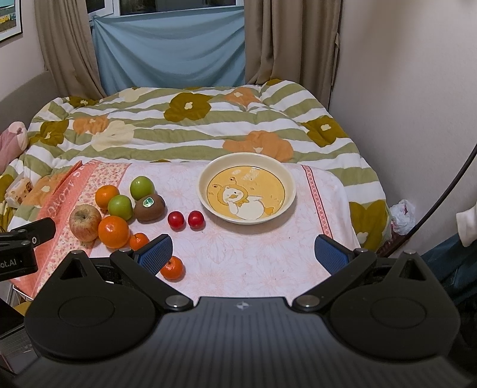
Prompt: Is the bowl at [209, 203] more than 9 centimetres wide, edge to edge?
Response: yes

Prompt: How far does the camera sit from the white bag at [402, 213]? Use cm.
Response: It's 75.3 centimetres away.

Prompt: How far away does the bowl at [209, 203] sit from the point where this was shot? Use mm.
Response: It's about 432 millimetres away.

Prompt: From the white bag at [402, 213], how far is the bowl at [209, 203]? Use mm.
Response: Approximately 816 millimetres.

